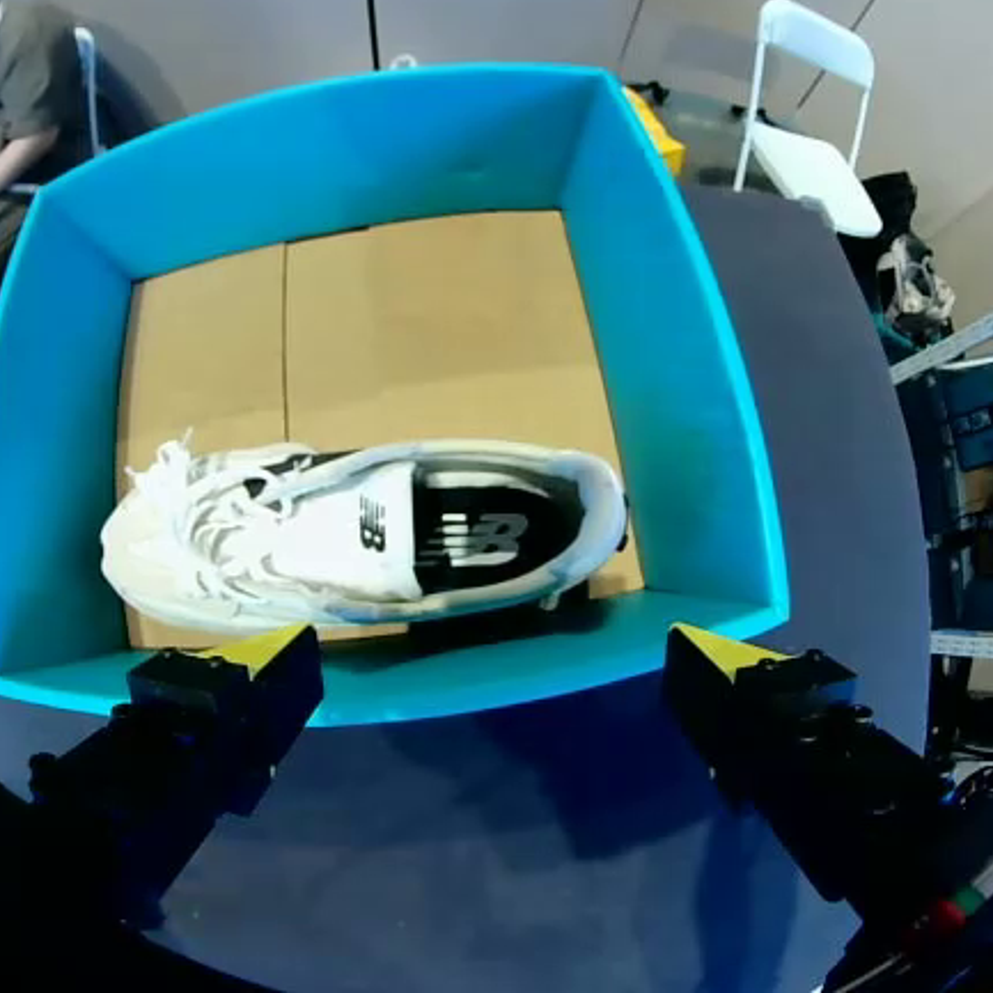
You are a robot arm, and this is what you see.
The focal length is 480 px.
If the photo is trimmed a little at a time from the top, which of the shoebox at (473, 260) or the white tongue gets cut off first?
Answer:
The shoebox.
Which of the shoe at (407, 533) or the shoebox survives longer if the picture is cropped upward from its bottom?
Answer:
The shoebox.
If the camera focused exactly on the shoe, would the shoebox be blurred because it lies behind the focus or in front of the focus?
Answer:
Behind the focus.
